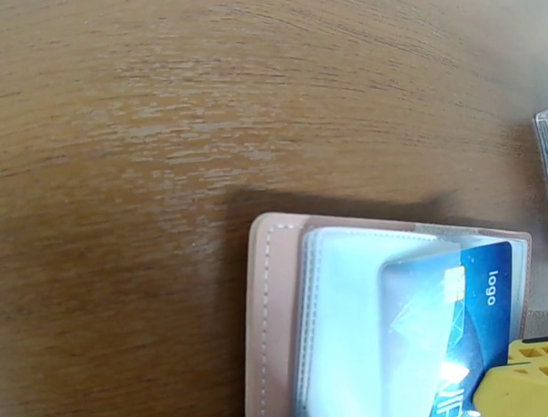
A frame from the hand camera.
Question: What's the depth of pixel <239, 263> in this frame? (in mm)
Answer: I'd estimate 88 mm.

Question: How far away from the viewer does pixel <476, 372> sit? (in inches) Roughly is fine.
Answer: Somewhere near 4 in.

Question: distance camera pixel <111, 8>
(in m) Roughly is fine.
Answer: 0.08 m, roughly.

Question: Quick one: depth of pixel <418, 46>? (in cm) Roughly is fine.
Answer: I'd say 12 cm.

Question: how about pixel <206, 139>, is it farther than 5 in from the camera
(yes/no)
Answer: No.

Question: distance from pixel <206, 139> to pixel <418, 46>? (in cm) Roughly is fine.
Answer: Approximately 9 cm.

